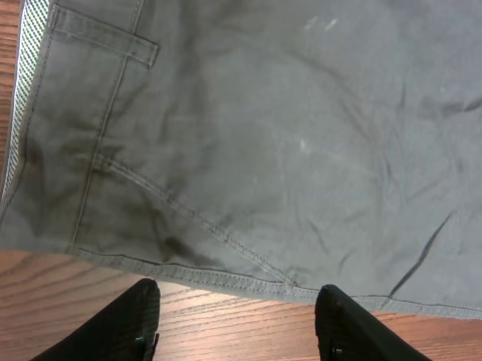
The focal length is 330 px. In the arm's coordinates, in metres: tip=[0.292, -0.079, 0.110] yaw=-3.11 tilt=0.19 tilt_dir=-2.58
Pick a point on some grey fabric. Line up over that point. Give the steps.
Grey fabric: at (282, 146)
Going straight down, the gripper lands at: (208, 167)
Gap right in the picture ≈ 0.047 m
Gap up in the picture ≈ 0.012 m
Picture right, in the arm's axes = (cos(yaw), sin(yaw)) = (cos(-3.11), sin(-3.11)) = (-1.000, -0.032)
Picture up, in the arm's axes = (-sin(yaw), cos(yaw)) = (0.032, -1.000)
Move = gap right * picture right + gap up * picture up = 0.047 * (-1.000, -0.032) + 0.012 * (0.032, -1.000) = (-0.047, -0.014) m
Target = tip + move = (0.292, -0.079) + (-0.047, -0.014) = (0.245, -0.093) m
Length of the move = sqrt((-0.047)^2 + (-0.014)^2) = 0.049 m
Lined up before the move (within 0.02 m)? 0.049 >= 0.02, so no
